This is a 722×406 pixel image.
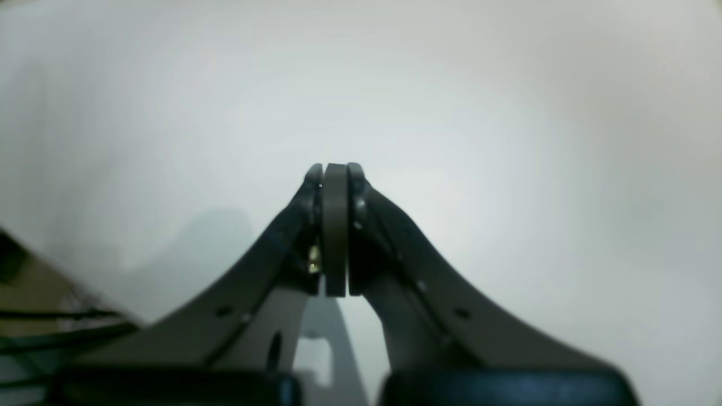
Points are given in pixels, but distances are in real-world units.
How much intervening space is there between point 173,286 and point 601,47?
0.35 metres

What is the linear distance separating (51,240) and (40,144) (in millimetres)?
73

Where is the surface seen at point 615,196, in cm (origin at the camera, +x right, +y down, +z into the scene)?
(17.2, -0.5, 20.8)

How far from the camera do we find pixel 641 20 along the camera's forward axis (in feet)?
0.81

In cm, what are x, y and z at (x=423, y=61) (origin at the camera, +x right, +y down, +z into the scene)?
(4.7, -10.8, 23.6)

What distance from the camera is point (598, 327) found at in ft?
0.61

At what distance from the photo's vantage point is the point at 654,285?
0.631 ft

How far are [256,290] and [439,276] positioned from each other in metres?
0.04

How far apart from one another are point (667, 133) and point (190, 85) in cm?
35.2

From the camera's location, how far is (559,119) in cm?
22.4

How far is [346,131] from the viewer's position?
0.724ft

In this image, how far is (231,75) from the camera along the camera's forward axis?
0.23m

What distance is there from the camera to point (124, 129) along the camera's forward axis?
0.723ft

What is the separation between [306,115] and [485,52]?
0.15 metres

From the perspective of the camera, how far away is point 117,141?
0.715ft

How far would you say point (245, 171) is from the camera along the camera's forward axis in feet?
0.70

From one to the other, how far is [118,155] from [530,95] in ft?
0.98

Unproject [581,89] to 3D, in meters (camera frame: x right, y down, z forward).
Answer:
(0.165, -0.086, 0.230)
